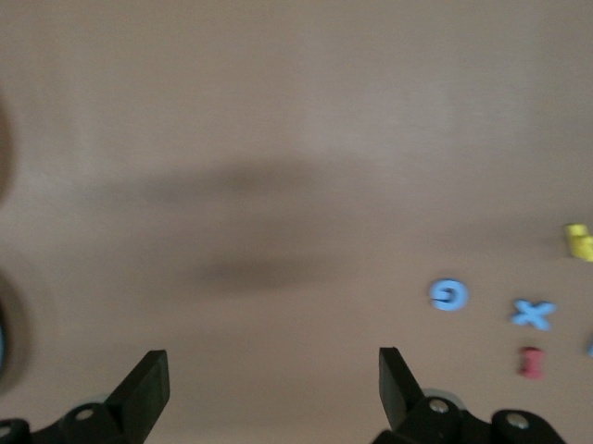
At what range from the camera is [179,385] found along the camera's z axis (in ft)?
1.30

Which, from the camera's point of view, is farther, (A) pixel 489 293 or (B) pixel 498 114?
(A) pixel 489 293

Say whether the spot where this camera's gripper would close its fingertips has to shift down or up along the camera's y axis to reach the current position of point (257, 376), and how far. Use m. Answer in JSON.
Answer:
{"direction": "down", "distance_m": 0.107}

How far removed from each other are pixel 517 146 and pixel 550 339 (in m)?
0.20

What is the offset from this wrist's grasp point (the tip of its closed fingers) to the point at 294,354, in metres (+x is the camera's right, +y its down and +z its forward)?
(0.006, 0.080, 0.216)

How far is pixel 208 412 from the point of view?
401 mm

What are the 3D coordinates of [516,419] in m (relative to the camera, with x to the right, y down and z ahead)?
(0.058, 0.052, 0.095)

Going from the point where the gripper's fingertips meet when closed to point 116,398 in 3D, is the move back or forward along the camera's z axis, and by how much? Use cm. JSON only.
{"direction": "back", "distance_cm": 5.0}

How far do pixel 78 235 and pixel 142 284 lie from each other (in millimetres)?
84

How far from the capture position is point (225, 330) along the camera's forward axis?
0.38 meters

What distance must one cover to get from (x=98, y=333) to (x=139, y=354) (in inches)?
1.99

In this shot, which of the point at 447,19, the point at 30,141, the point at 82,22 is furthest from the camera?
the point at 30,141

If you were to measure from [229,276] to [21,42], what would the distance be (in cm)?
29.9

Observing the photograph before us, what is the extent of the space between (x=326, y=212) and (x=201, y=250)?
13.3 centimetres

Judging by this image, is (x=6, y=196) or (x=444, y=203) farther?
(x=6, y=196)

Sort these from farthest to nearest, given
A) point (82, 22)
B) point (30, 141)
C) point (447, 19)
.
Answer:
point (30, 141)
point (82, 22)
point (447, 19)

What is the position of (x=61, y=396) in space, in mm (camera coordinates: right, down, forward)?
(-274, 201, 411)

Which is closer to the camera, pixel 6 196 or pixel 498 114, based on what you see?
pixel 498 114

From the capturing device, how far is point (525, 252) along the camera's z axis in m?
0.34

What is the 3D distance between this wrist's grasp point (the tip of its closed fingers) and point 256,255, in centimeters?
20.2

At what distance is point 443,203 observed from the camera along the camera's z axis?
339 mm

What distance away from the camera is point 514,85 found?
0.32 metres

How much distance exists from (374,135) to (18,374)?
0.47 m

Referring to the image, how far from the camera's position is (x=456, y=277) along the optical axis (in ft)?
1.15

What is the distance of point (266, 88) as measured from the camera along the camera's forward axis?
0.33 m

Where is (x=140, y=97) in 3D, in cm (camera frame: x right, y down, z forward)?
(-15.1, -12.1, 34.0)

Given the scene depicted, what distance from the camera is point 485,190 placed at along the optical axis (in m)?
0.33
